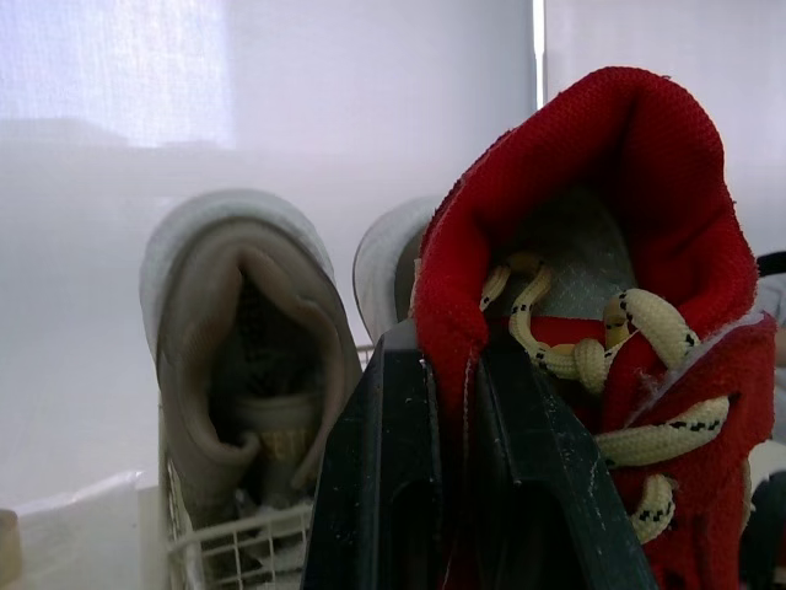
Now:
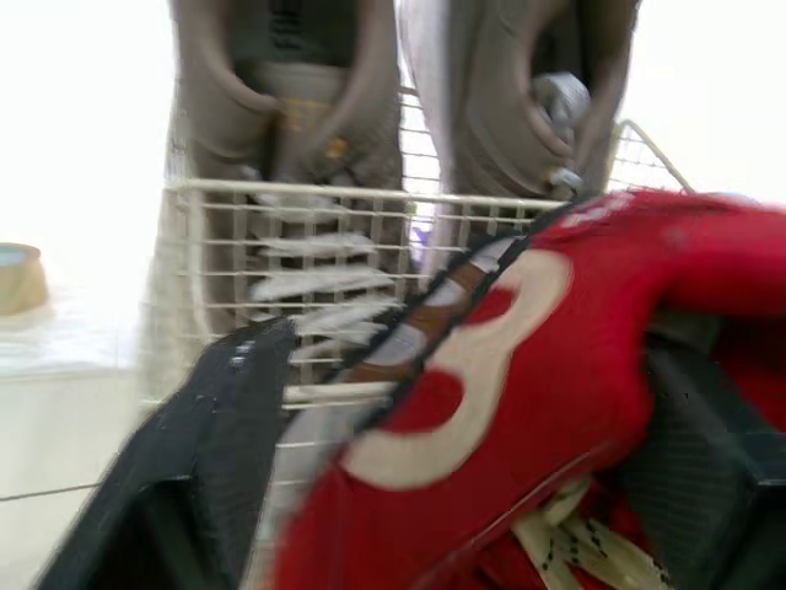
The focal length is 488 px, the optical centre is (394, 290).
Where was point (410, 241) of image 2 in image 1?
hidden
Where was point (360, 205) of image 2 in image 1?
hidden
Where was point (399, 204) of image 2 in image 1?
hidden
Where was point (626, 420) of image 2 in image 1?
on the gripper
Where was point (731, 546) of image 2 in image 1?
on the gripper
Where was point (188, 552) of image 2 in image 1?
on the gripper
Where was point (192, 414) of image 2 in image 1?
on the gripper
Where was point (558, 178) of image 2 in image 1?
hidden
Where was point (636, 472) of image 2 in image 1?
on the gripper
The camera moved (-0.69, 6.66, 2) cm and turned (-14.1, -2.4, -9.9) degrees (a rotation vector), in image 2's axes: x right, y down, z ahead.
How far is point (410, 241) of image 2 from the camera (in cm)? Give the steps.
In image 1: hidden, so can't triangulate
Estimated depth ~ 20.6 cm
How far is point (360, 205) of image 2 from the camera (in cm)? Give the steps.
In image 1: hidden, so can't triangulate
Estimated depth ~ 18.9 cm
